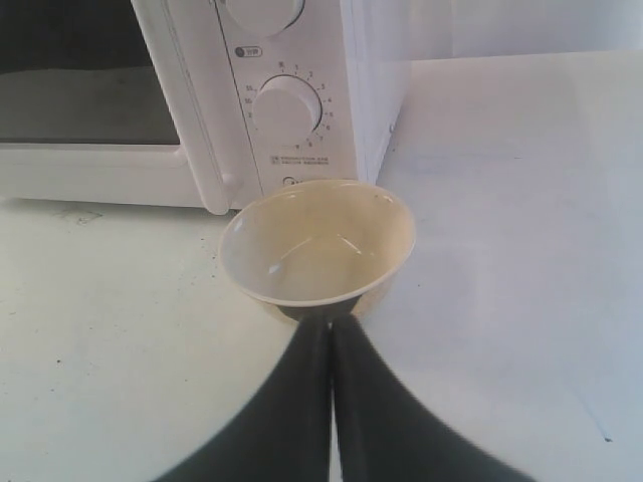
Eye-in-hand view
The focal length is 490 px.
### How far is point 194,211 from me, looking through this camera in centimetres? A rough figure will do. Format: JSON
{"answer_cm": 47}

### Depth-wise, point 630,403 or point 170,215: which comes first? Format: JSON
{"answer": "point 630,403"}

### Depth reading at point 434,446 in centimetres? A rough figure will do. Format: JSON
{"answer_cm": 7}

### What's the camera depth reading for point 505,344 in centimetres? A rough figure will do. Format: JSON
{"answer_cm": 30}

